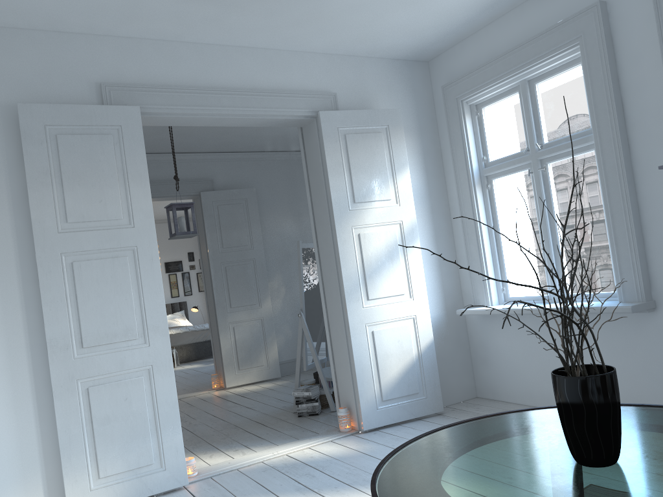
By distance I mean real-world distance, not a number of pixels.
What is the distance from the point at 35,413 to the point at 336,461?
5.79ft

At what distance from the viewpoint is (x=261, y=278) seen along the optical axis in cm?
696

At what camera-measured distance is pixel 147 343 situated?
3425mm

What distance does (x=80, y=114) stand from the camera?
336 centimetres

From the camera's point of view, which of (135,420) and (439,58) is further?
(439,58)

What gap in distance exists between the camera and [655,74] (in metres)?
3.19

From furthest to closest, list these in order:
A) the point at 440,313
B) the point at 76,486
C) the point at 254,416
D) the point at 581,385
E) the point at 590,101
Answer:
the point at 254,416 → the point at 440,313 → the point at 590,101 → the point at 76,486 → the point at 581,385

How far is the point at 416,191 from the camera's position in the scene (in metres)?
4.61

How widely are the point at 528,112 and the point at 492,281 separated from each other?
50.2 inches

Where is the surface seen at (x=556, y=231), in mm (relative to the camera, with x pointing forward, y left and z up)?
(3938, -1543, 186)

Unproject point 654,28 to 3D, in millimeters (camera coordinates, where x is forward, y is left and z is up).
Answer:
(3169, -1785, 1275)

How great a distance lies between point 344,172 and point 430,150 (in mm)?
923

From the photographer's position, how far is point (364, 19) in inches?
150

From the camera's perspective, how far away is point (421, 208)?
15.1 feet

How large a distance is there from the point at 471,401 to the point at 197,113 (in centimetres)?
302

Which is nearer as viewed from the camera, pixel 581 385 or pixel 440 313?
pixel 581 385

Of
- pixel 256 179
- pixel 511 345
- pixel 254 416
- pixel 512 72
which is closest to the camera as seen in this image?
pixel 512 72

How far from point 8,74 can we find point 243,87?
1.42 meters

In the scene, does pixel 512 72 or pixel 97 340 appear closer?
pixel 97 340

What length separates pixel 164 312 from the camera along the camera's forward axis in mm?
3486

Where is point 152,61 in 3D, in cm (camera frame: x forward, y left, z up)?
(367, 114, 127)

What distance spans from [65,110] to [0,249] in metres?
0.87

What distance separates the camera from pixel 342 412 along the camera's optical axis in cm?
418
